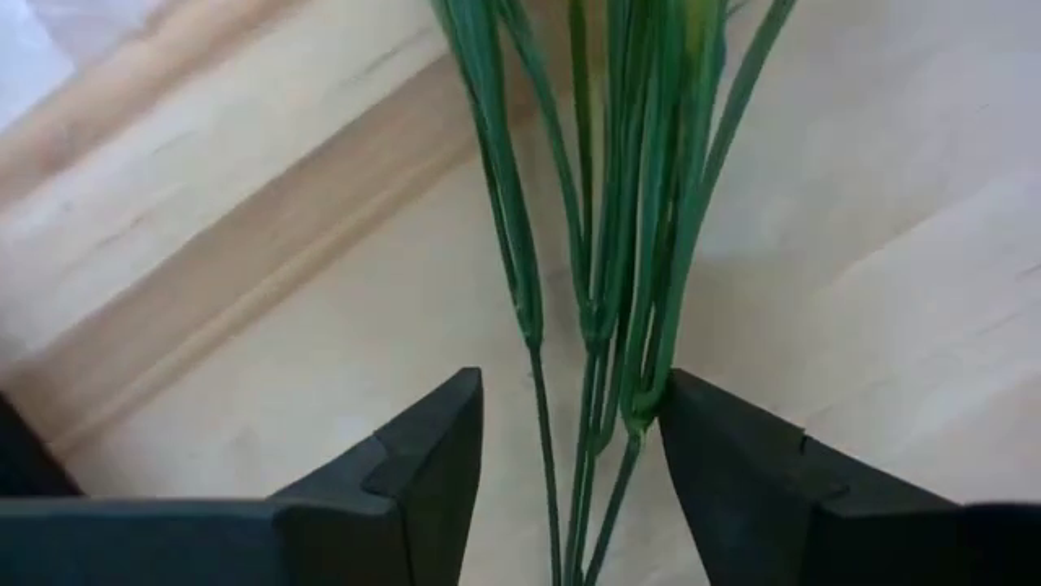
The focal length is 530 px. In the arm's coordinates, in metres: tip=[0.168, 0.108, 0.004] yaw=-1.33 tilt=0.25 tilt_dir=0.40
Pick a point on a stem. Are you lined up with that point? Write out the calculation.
Stem: at (532, 350)
Where the gripper would land: (571, 373)
Offset right in the picture ≈ -0.009 m
Offset up in the picture ≈ 0.005 m
Picture right, in the arm's axes = (cos(yaw), sin(yaw)) = (cos(-1.33), sin(-1.33)) = (0.238, -0.971)
Picture up, in the arm's axes = (-sin(yaw), cos(yaw)) = (0.971, 0.238)
Move = offset right · picture right + offset up · picture up = -0.009 · (0.238, -0.971) + 0.005 · (0.971, 0.238) = (0.003, 0.010) m
New position = tip + move = (0.168, 0.108) + (0.003, 0.010) = (0.171, 0.118) m
Distance to move = √(0.003² + 0.010²) = 0.010 m
Lined up (within 0.02 m)? 0.010 < 0.02, so yes
